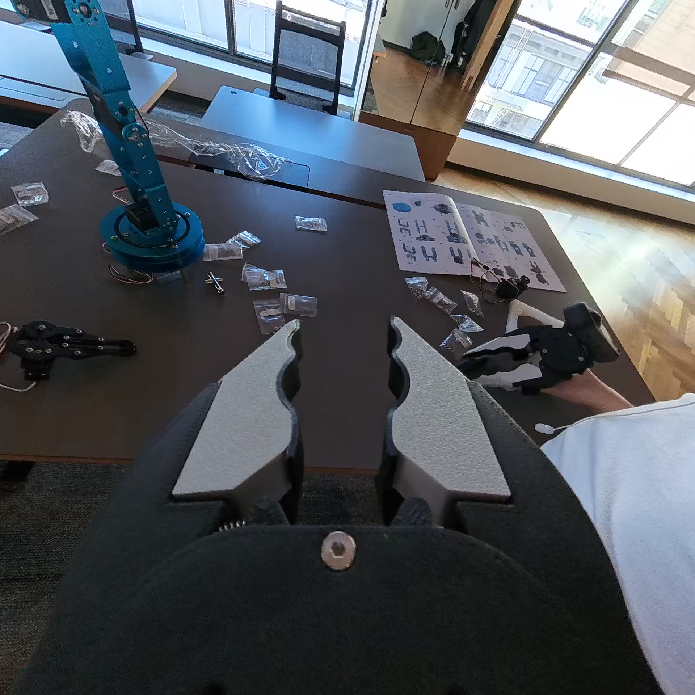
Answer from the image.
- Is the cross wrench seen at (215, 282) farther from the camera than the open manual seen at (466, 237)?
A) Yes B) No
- B)
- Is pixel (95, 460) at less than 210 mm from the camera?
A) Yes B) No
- B)
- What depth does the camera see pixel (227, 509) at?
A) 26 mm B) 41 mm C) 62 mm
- C)
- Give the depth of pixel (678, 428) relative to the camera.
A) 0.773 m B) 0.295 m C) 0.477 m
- B)
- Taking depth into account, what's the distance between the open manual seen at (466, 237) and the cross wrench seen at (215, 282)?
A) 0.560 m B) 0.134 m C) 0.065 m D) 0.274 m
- A)
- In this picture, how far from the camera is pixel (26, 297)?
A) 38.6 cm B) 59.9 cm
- A)
